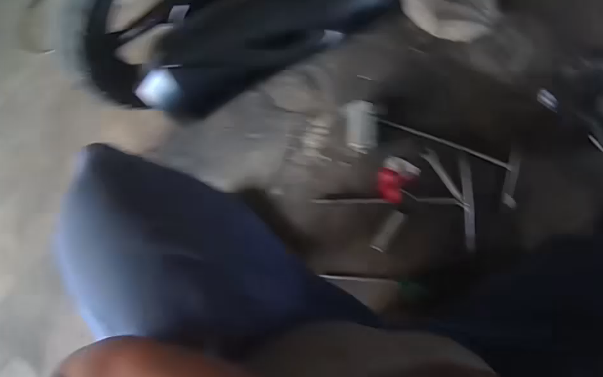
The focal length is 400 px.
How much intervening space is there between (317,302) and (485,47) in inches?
26.08

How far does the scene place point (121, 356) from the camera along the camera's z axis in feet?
0.67

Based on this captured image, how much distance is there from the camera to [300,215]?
0.73 m

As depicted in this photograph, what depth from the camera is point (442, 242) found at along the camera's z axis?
692 millimetres

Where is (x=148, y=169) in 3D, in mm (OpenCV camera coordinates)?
(-155, -22, 382)

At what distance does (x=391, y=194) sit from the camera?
0.72 m

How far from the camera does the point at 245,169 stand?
0.76m

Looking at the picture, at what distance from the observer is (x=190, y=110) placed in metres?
0.44

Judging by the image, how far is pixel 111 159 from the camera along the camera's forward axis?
0.36m

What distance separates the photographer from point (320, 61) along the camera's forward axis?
2.483 ft

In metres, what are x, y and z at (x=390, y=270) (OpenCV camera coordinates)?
(0.163, 0.145, 0.693)

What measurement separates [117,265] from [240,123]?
49.1 centimetres

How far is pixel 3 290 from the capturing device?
78.7cm

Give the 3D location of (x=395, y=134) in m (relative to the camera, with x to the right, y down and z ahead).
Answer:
(0.182, -0.107, 0.753)
